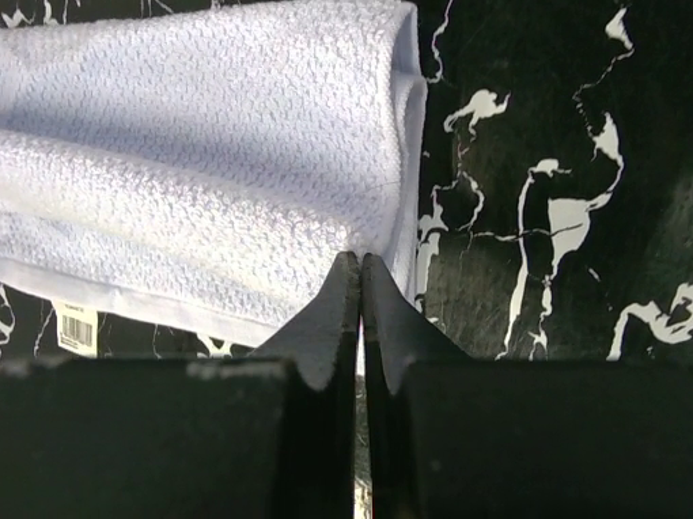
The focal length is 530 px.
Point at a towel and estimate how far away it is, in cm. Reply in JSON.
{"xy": [175, 171], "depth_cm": 18.0}
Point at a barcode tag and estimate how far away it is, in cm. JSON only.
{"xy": [76, 322], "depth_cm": 28.0}
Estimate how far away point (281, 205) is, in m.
0.166
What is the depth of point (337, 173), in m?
0.160
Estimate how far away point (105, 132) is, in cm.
19.5
